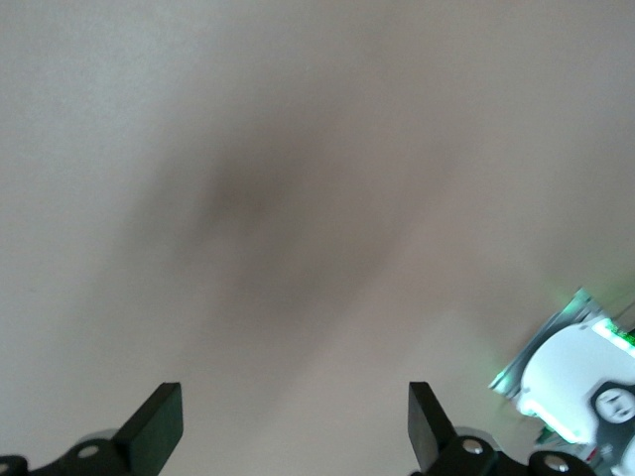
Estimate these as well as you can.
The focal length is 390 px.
Does point [467, 364] lie farther from the camera than point [304, 48]?
yes
Okay, how far behind point [214, 192] does point [531, 257] sit? Give it in centimeters.
15.6 cm
please estimate depth for point [283, 274]
Give it in centimeters.
38.2 cm
Quick check: how far is point [18, 167] from point [214, 192]? Give it in centimeters.
14.1 cm
How far from the camera would you say point [18, 167] is? Give it in centimeters.
28.0 cm
What's the range from the camera to point [191, 144]? Give it in centimeters.
31.2 cm
